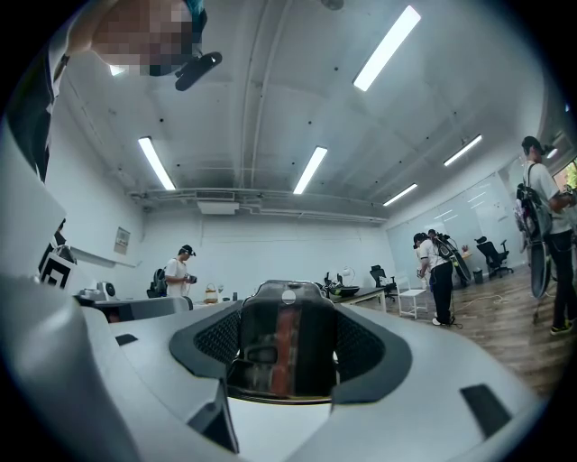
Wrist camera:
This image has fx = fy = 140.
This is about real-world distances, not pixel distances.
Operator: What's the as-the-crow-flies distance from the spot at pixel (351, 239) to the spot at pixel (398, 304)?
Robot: About 7.8ft apart.
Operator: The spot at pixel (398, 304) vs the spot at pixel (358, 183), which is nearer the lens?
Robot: The spot at pixel (398, 304), I think.
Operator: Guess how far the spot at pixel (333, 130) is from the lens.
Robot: 7.1ft.
